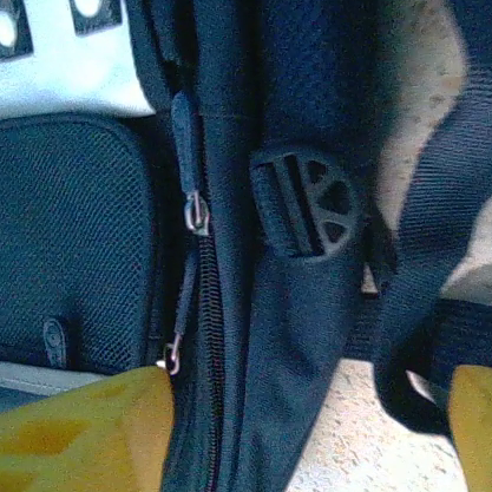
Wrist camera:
Prompt: Which side of the zipper at 198,273 is the inner side, facing the black plastic buckle at 308,208, in the image, right or left?
(A) right (B) left
Response: A

Prompt: Sorting the wide dark strap at 479,143 and the black plastic buckle at 308,208 by pixel x in ascending order, which comes first, the wide dark strap at 479,143 or the black plastic buckle at 308,208?
(A) the black plastic buckle (B) the wide dark strap
Response: A

Prompt: If a laser pointer held at the wide dark strap at 479,143 put its dot on the zipper at 198,273, in which direction across the image was it shining, right or left?
(A) left (B) right
Response: A

Prompt: Which of the zipper at 198,273 or the wide dark strap at 479,143 has the larger y coordinate if y increases upward in the image?
(A) the wide dark strap (B) the zipper
Response: A

